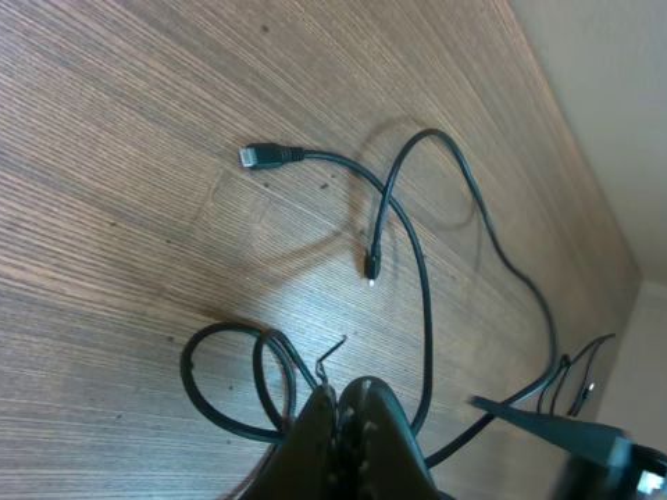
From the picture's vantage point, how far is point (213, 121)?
0.840ft

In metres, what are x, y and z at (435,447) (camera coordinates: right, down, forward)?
(0.112, 0.217, 0.488)

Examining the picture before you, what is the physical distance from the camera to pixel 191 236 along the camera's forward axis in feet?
0.857

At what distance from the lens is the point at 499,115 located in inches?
17.46

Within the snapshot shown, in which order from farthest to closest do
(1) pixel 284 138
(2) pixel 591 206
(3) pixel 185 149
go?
(2) pixel 591 206
(1) pixel 284 138
(3) pixel 185 149

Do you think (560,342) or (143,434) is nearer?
(143,434)

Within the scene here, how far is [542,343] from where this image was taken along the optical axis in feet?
2.063

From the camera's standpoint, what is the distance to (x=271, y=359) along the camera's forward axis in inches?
12.45

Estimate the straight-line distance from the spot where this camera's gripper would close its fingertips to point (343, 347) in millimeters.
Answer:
270

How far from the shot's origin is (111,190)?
230 millimetres

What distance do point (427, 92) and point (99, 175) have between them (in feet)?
0.843

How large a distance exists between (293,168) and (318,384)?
0.547 ft

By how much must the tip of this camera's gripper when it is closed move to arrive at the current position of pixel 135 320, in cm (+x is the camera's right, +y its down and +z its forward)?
(-11.1, 0.4, 15.4)

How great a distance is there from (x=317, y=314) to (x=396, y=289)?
8.8 centimetres

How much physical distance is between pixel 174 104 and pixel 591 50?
16.08 inches

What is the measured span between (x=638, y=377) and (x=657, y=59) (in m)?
0.705

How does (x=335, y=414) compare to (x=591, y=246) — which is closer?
(x=335, y=414)

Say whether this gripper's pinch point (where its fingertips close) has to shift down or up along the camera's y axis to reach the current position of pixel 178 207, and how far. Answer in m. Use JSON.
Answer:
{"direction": "up", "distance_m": 0.058}

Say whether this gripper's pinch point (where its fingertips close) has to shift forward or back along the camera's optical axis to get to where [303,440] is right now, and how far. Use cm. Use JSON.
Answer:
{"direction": "back", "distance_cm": 2.6}

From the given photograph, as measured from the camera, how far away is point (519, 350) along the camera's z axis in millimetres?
580

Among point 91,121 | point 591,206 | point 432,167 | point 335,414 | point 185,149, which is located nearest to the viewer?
point 335,414

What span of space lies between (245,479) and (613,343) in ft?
2.698

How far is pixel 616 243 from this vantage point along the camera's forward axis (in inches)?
29.71

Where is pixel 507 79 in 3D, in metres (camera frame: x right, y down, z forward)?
(0.173, -0.169, 0.440)

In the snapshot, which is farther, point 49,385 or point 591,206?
point 591,206

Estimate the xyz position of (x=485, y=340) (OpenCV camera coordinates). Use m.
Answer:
(0.177, 0.106, 0.515)

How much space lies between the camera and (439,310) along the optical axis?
1.444 feet
